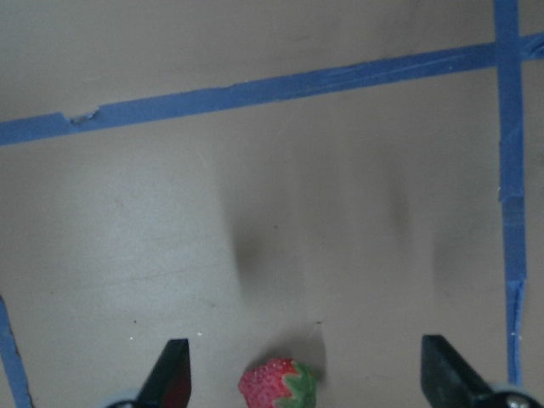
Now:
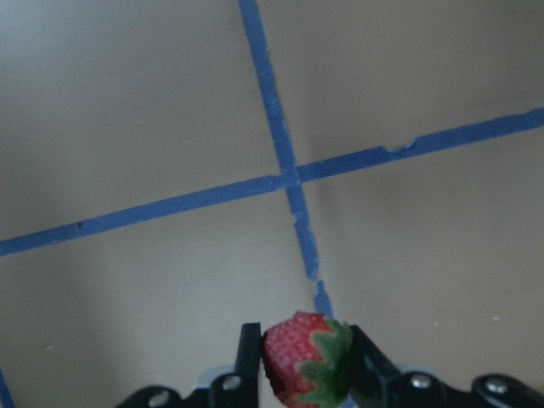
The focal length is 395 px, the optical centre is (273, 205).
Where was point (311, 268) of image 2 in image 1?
out of view
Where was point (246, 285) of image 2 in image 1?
out of view
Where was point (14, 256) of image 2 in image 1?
out of view
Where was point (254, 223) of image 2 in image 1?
out of view
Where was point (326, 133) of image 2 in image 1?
out of view
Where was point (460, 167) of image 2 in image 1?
[154, 147]
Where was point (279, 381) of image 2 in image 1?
moved
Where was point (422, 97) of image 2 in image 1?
[107, 54]
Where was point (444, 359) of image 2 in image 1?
[143, 378]
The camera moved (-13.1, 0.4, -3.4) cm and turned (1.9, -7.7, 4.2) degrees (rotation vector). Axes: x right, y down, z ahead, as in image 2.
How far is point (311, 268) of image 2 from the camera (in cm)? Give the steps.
In image 1: out of view, so can't triangulate
Depth by eye ≈ 23.3 cm
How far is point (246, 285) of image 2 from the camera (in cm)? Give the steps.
In image 1: out of view, so can't triangulate
Depth by eye ≈ 24.0 cm
